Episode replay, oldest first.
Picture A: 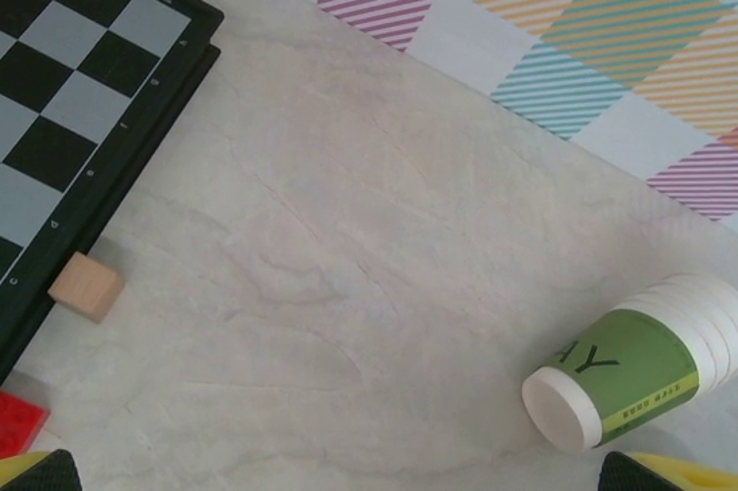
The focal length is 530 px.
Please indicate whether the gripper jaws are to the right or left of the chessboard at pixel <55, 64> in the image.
right

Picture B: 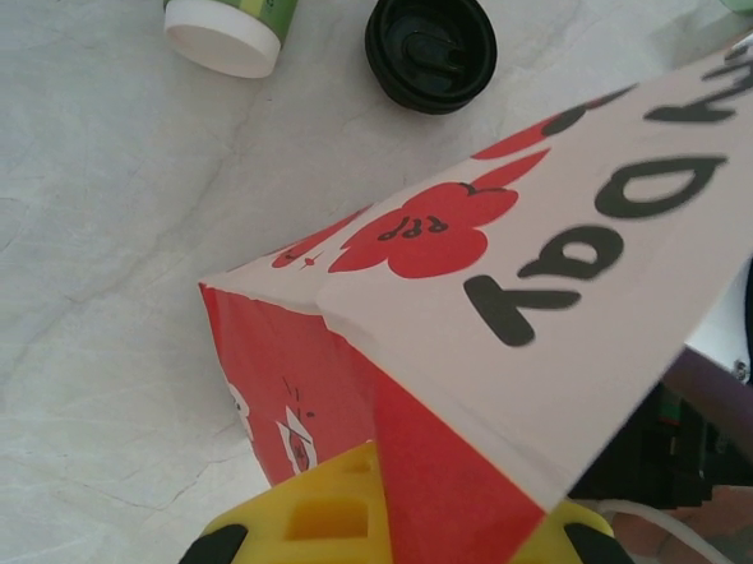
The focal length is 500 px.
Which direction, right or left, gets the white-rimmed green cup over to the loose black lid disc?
right

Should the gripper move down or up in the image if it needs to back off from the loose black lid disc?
down

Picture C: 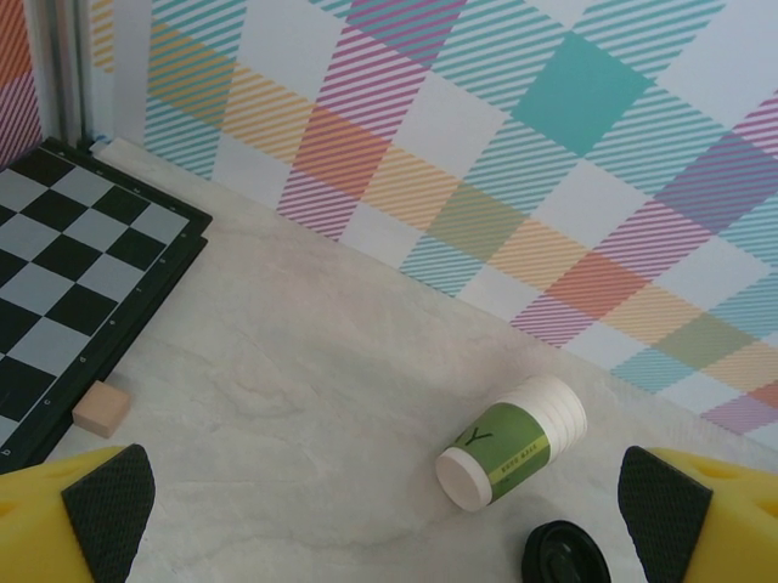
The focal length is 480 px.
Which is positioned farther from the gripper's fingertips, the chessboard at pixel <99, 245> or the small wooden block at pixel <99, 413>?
the chessboard

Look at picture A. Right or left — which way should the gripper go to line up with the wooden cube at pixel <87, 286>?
left

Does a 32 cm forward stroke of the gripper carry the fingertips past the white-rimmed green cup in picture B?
yes

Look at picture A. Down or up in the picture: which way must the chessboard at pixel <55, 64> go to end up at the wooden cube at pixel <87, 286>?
down

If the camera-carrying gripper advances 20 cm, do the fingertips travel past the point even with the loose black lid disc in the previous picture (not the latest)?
no

